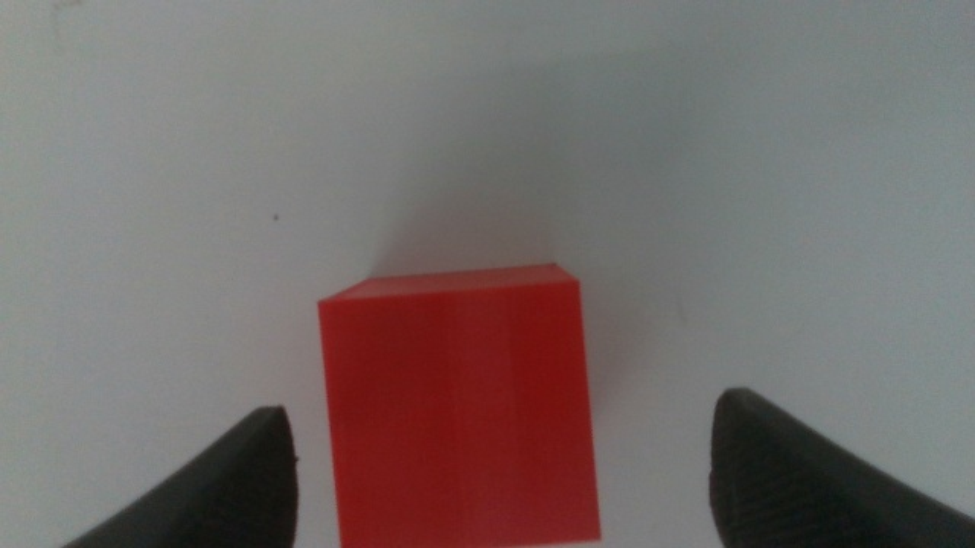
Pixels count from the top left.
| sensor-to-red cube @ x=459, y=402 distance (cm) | 13 |
